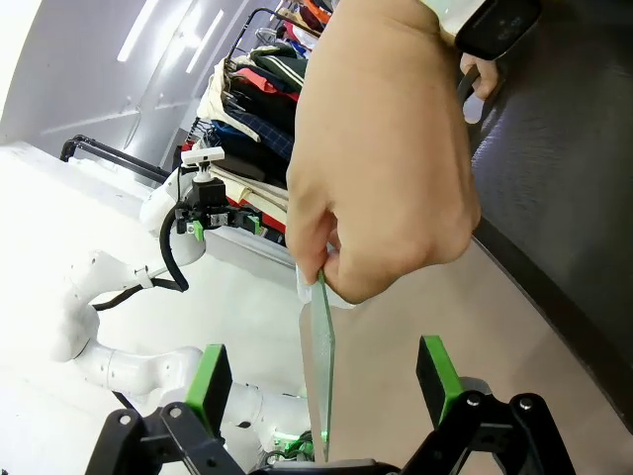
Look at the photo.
(1) Measure the straight-line distance from the point at 420,131 to the point at 96,103. In cm, please. Return JSON.
Solution: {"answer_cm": 319.4}
(2) What depth would a depth sensor at the camera report for the point at 109,358? In cm, please. Return JSON.
Solution: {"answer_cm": 73.4}
(3) What depth does the camera see the point at 408,250 at? In cm, please. Return JSON.
Solution: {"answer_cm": 14.7}
(4) How far from the camera would you say the point at 215,187 is? In cm, please. Return JSON.
Solution: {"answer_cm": 61.4}
(5) What depth does the camera see the point at 281,157 at? In cm, please. Return JSON.
Solution: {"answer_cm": 174.0}
